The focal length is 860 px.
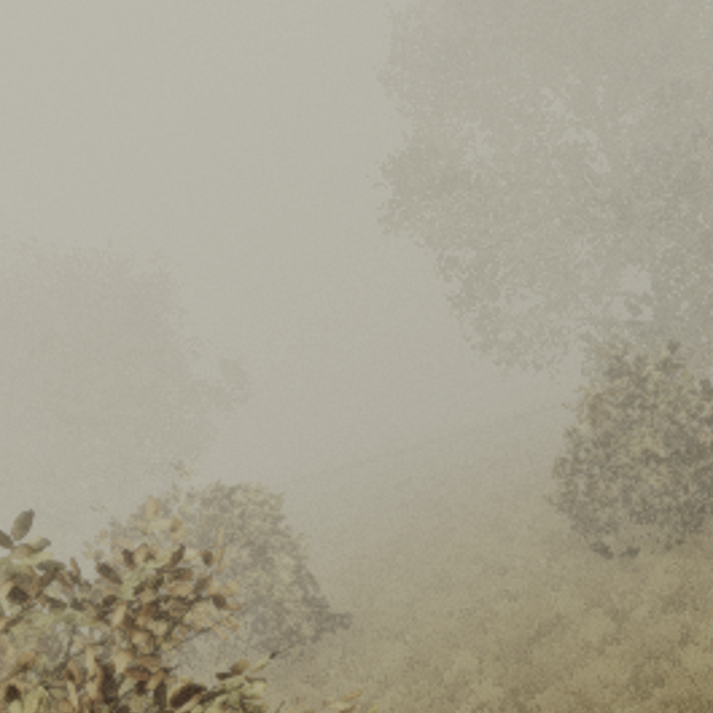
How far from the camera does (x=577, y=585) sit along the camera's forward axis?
522 inches

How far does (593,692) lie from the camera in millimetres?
8566

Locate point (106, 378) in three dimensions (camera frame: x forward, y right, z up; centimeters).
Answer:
(3134, -877, -90)

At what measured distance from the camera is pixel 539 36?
25.0 metres

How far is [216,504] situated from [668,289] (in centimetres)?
1518

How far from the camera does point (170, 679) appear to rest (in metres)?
6.67

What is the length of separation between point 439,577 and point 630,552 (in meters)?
4.32

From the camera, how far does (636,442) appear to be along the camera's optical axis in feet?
41.3

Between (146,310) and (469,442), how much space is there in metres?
17.3

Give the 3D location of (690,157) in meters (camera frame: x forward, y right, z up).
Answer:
(22.38, 8.82, 5.16)

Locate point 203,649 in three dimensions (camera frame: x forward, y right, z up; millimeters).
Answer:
(16720, -2939, -5774)

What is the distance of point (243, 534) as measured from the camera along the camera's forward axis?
1316 centimetres

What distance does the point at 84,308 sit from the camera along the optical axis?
33.7 meters

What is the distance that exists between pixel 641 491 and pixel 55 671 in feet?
34.5

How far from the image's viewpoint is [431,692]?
10.4m

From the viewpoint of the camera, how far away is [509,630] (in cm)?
1114

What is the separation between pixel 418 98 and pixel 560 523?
50.2ft

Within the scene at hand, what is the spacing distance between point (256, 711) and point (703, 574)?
7.45 meters
